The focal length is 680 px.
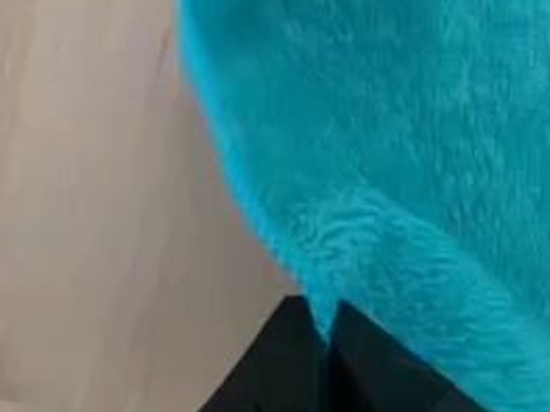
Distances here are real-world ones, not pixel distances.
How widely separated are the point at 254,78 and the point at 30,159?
0.064 m

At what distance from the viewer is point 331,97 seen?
0.513ft

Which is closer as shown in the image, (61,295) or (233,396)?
(233,396)

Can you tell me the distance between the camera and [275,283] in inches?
6.64

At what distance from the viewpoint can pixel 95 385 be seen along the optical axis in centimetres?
16.7

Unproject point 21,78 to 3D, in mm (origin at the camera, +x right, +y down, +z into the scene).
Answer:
(-66, -33, 175)

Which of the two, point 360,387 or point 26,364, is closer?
point 360,387

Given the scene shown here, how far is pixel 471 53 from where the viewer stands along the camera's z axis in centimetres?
15.9

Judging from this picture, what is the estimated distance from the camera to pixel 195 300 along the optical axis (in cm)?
16.9

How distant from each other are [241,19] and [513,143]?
6.8 centimetres

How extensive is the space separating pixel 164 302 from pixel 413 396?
0.106 metres

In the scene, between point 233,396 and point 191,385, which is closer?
point 233,396

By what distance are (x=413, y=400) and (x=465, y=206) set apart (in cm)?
8.9

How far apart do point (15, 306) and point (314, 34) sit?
0.327 ft

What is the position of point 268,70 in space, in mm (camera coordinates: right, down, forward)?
(-2, -30, 154)

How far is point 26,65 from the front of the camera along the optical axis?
0.175 meters

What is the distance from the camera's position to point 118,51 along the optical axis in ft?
0.574

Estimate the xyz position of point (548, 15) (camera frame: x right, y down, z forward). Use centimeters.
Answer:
(6.3, -4.4, 16.0)

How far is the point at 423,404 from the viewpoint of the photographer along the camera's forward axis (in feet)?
0.230

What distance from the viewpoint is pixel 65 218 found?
0.563 ft
